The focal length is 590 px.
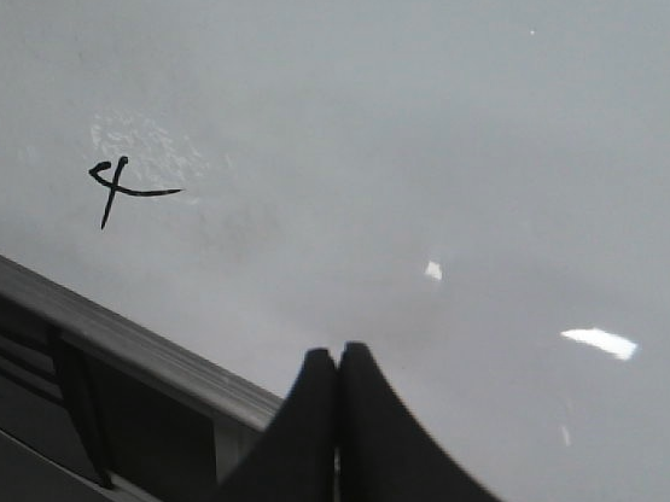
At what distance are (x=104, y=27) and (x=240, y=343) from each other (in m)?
0.182

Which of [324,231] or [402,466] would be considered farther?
[324,231]

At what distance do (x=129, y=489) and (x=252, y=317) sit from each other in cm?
43.5

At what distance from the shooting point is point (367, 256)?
0.915ft

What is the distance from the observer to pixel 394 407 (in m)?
0.089

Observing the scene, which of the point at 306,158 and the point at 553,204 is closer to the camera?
the point at 553,204

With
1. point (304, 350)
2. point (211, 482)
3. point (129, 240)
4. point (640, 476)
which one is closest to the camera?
point (640, 476)

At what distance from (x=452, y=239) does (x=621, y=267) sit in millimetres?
70

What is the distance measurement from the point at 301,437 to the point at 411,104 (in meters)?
0.211

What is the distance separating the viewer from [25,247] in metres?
0.333

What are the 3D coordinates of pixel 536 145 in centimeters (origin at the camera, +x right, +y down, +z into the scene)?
(8.7, -4.5, 25.3)

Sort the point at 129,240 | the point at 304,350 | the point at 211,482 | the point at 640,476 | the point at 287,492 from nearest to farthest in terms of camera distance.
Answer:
the point at 287,492 → the point at 640,476 → the point at 304,350 → the point at 129,240 → the point at 211,482

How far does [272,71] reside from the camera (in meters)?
0.287

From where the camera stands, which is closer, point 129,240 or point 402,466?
point 402,466

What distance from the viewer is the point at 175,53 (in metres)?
0.302

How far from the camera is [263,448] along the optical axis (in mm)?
79

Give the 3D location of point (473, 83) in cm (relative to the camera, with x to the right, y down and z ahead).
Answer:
(6.1, -7.4, 25.8)

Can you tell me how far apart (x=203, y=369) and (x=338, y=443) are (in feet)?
0.733

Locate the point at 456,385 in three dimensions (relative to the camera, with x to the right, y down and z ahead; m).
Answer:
(0.055, 0.061, 0.270)

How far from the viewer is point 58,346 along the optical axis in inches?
18.01

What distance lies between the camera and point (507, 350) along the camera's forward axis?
0.262 metres

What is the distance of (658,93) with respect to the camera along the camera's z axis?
0.238 meters

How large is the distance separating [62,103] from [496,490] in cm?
29.4
